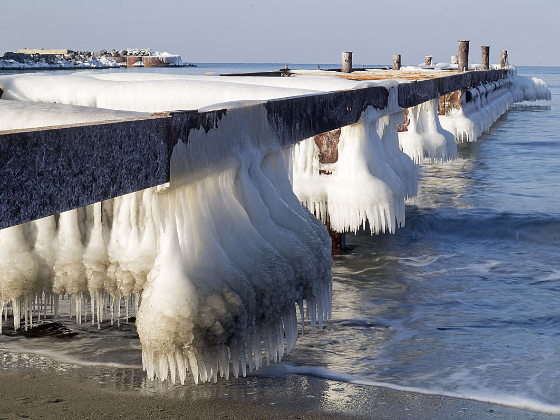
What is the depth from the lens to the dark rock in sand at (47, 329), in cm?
392.6
